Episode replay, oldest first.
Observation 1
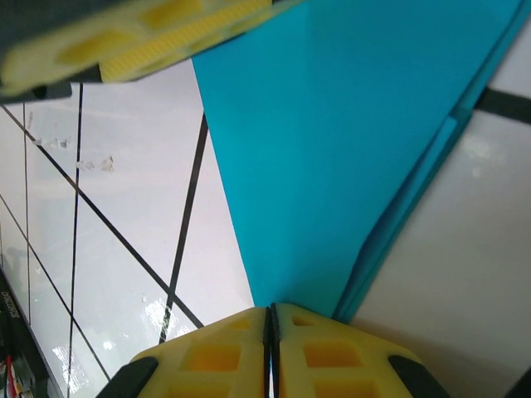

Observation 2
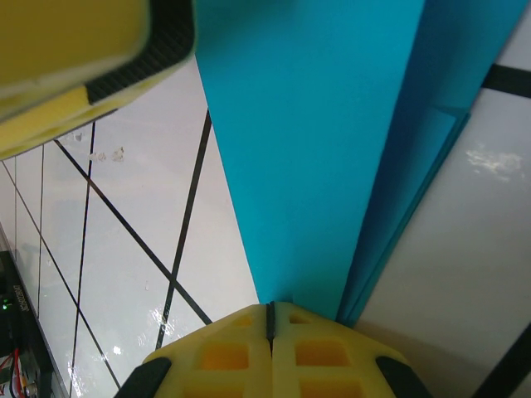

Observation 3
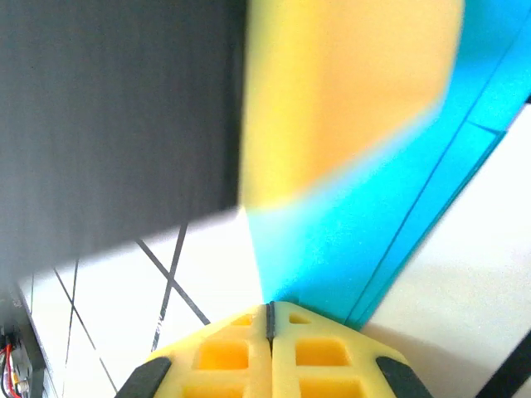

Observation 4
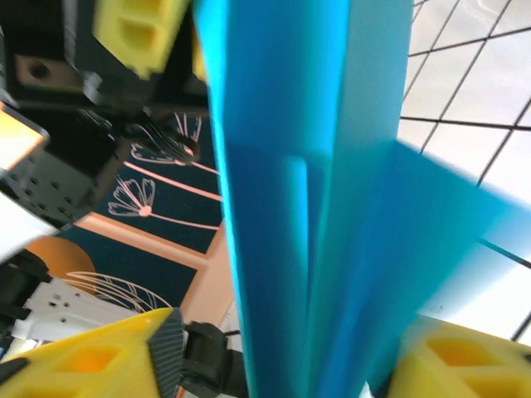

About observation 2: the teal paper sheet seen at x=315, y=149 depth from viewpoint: 80 millimetres
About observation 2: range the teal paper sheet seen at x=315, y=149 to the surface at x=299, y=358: 47 millimetres
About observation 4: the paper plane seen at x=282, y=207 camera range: 59 millimetres
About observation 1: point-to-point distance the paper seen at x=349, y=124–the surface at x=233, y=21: 32 millimetres
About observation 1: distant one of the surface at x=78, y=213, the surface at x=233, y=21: the surface at x=78, y=213
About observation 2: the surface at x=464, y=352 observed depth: 63 millimetres
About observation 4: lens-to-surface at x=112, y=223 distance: 702 millimetres
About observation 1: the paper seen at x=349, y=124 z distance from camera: 73 millimetres
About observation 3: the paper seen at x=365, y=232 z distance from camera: 73 millimetres
